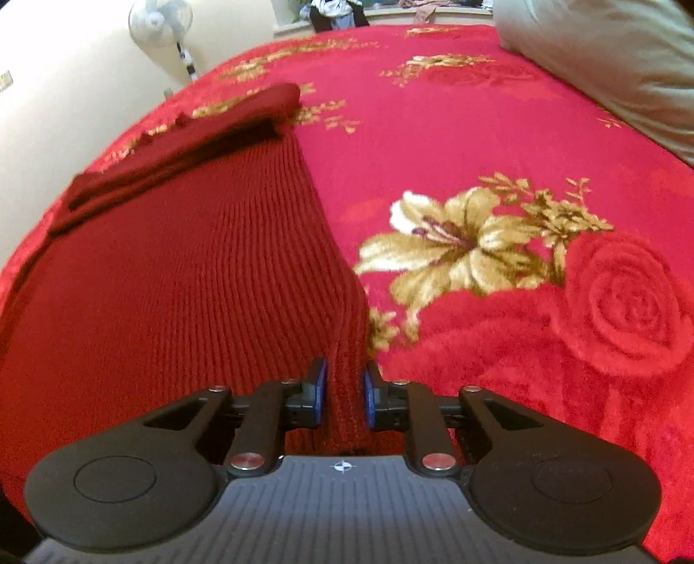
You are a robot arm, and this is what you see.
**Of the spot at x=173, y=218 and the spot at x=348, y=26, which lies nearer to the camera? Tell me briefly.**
It's the spot at x=173, y=218.

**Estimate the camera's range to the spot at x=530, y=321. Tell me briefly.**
17.0 centimeters or so.

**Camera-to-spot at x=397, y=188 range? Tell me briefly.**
26.7 centimeters from the camera.

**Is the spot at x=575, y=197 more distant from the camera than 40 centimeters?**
no

